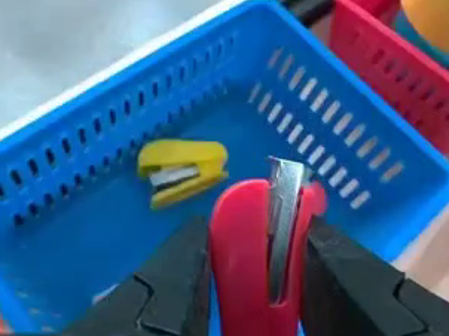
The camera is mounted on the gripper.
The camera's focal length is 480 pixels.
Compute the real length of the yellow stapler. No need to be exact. around 4 cm
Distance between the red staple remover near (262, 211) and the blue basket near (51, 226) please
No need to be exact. around 13 cm
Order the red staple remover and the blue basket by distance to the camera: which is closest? the red staple remover
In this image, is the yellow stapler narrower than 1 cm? no
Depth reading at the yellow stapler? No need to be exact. around 20 cm
